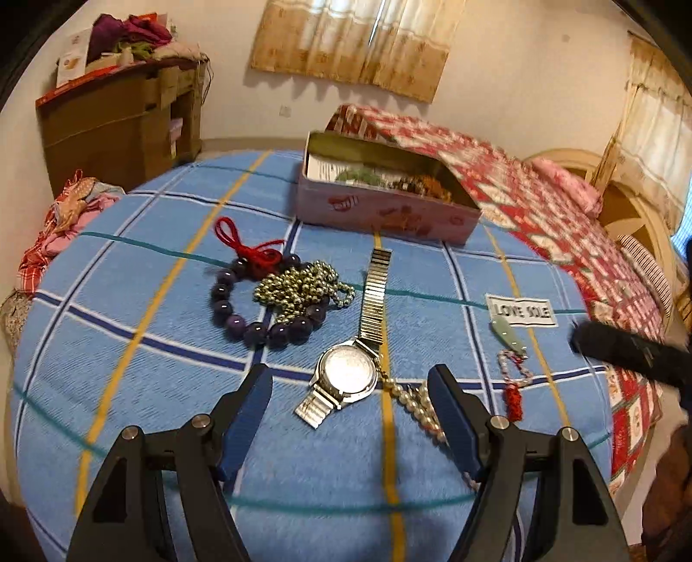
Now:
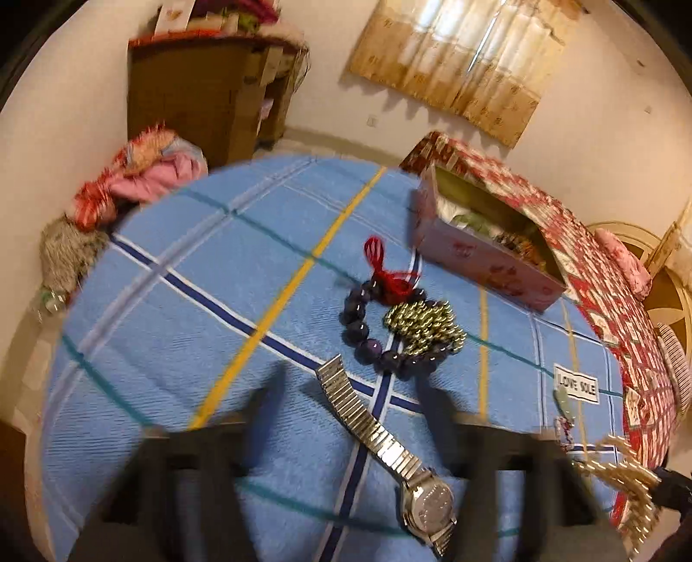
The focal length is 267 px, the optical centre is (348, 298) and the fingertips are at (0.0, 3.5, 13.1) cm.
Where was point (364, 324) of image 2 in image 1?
[228, 303]
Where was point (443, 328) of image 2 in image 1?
[312, 287]
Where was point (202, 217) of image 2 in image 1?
[95, 250]
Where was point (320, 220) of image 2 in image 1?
[195, 218]
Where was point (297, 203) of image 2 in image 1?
[174, 209]
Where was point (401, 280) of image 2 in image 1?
[267, 251]
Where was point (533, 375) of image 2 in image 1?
[457, 312]
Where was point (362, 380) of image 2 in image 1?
[232, 357]
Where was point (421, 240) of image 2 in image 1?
[298, 207]
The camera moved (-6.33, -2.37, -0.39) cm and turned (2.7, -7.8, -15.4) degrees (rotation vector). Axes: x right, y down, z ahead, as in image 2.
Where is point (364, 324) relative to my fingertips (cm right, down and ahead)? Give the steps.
Same point in image 1: (228, 303)
Lens distortion: too large to triangulate
Depth ~ 16.6 cm
Right of the camera = (x - centre x) * depth / focal length = (364 - 348) * 16.6 / 267 = 1.0 cm
Down from the camera = (y - centre y) * depth / focal length = (324 - 298) * 16.6 / 267 = 1.6 cm
Offset = (right, down, depth) - fingertips = (1.0, 1.6, 16.6) - (0.0, 3.5, 13.1) = (1.0, -1.9, 3.5) cm
Between the fingers? no
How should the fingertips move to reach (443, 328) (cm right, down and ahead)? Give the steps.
Same point in image 1: (312, 287)
Lens distortion: small
Corrected for the turn = (312, 287) rotated by (-2.7, 7.8, 15.4) degrees = (351, 295)
Shift in x = 351 - 443 = -92 px
Pixels from centre = 351 - 348 = 3 px
Depth = (focal length * move right - pixels from centre * move ahead) / shift = (267 * (-6.33) - 3 * (-0.39)) / (-92) = (-1690.11 - (-1.17)) / (-92) = -1688.94 / (-92) = 18.4 cm
Right of the camera ~ 6.8 cm
Down from the camera ~ 2.2 cm
Offset = (right, down, depth) - fingertips = (6.8, 2.2, 18.4) - (0.0, 3.5, 13.1) = (6.8, -1.3, 5.3) cm
Between the fingers? no
